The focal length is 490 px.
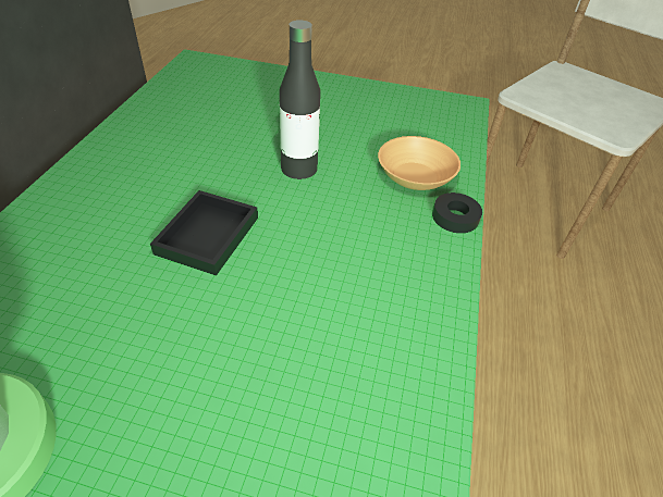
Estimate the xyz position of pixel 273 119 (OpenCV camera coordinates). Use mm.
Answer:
(-108, -241, 904)

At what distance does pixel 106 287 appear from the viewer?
0.607 meters

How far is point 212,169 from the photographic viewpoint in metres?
0.788

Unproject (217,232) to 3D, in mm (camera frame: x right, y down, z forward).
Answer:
(-161, -23, 682)

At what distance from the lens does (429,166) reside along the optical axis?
816 mm

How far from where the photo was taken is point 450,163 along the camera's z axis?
794 millimetres

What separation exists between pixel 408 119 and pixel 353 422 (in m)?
0.615

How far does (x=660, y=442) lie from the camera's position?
50.49 inches

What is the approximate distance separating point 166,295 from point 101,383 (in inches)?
5.06

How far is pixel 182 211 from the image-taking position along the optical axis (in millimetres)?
682

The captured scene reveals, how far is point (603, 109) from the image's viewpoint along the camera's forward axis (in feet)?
5.119

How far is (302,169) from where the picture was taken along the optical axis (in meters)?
0.768

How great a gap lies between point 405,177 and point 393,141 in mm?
67

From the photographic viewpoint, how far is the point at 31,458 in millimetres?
428

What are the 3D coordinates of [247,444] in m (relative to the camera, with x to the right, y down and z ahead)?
(-0.083, 0.193, 0.481)
